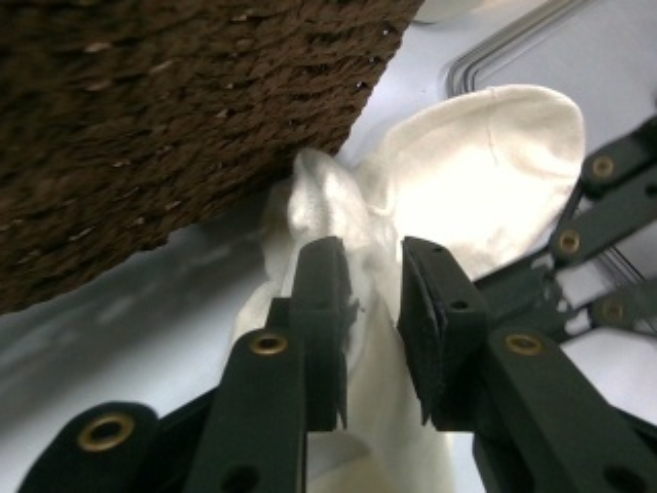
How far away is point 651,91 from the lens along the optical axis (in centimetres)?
27.4

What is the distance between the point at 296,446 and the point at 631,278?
0.676 feet

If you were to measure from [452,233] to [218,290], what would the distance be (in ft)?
0.279

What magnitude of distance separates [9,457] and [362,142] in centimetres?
15.7

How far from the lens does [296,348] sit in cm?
6.7

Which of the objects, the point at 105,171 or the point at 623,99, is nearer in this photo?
the point at 105,171

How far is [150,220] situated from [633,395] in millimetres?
196

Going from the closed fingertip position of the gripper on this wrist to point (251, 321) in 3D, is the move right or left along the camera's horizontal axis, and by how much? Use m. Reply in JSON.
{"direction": "left", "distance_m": 0.034}

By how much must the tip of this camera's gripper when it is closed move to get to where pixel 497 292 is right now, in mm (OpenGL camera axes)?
(33, -4, 0)

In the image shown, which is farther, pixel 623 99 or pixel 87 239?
pixel 623 99

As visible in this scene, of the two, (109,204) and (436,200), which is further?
(436,200)

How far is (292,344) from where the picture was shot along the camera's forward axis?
0.068 meters

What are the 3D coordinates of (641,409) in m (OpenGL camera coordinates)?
(0.127, -0.066, -0.179)

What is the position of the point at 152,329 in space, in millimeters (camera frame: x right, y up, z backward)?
(-54, -25, -136)

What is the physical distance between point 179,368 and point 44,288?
0.043 metres

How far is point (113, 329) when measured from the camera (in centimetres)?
13.3

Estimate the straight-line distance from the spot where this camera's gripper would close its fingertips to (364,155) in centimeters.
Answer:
8.5

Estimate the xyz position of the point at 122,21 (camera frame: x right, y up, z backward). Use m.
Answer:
(-0.031, 0.033, -0.066)

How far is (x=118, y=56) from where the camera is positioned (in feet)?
0.235

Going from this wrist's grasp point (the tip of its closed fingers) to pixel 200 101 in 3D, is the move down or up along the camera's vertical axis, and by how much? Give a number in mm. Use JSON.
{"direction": "up", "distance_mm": 40}

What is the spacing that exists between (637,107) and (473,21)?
0.372 feet

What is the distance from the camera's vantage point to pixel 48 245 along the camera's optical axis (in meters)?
0.109

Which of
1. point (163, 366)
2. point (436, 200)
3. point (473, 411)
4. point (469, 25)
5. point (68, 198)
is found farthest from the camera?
point (469, 25)

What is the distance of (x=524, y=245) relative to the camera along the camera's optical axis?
0.156 m

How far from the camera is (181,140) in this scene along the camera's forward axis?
4.46 inches

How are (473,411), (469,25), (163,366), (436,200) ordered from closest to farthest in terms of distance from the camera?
(473,411) < (163,366) < (436,200) < (469,25)

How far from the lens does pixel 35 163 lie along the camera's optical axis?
3.28 inches
